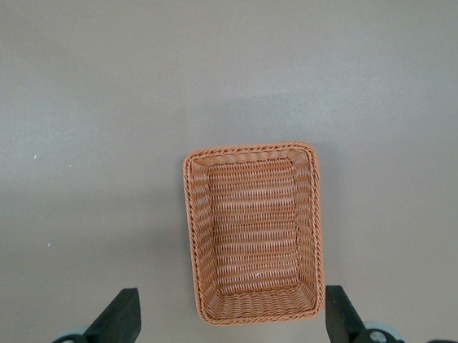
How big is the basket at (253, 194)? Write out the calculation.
Real span ≈ 33.1 cm
Opposite edges: (248, 145), (262, 321)
Span in the image = sqrt((262 - 248)^2 + (321 - 145)^2) = 177 px
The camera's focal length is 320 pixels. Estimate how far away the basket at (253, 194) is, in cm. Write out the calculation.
Distance = focal length * real span / span in the image = 320 * 33.1 / 177 = 59.8 cm
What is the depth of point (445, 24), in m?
0.59
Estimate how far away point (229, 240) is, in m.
0.64
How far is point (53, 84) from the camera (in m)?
0.61
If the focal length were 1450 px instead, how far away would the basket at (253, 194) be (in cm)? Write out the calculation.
Distance = focal length * real span / span in the image = 1450 * 33.1 / 177 = 271.2 cm
